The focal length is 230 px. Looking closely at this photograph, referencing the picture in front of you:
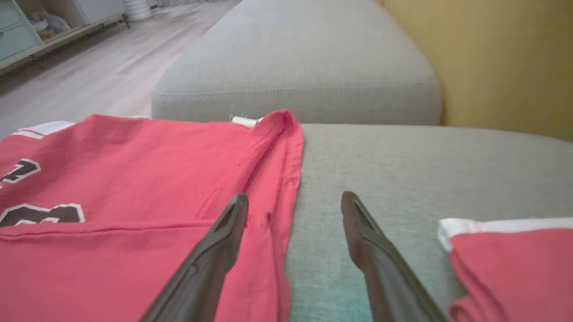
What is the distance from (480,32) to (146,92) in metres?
1.38

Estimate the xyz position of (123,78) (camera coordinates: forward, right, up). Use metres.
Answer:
(1.462, -0.991, 0.505)

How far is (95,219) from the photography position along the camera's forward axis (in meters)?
0.16

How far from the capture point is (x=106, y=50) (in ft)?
6.56

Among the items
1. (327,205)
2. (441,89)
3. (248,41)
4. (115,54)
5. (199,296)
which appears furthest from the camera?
(115,54)

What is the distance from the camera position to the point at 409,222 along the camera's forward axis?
146mm

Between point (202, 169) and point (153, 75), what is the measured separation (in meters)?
1.53

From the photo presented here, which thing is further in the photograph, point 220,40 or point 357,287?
point 220,40

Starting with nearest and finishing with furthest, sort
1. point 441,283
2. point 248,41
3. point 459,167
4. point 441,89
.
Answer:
point 441,283 < point 459,167 < point 441,89 < point 248,41

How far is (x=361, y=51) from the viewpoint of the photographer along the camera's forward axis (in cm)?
44.1

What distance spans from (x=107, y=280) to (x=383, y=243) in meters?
0.14

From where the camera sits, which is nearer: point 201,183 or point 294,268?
point 294,268

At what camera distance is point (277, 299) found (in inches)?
4.34

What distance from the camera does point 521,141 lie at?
0.744 feet

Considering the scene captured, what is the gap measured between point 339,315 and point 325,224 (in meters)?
0.05

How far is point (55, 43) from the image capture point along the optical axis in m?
1.82

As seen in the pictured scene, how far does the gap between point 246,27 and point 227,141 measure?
47.8 centimetres

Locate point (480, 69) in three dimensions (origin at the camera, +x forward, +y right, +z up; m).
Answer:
(0.342, 0.287, 0.136)

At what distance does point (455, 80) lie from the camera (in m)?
0.40

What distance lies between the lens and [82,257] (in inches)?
5.25

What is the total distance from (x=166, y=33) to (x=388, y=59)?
232.2 centimetres

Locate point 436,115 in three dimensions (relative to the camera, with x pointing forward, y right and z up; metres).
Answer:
(0.405, 0.262, 0.079)

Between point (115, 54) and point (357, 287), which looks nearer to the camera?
point (357, 287)
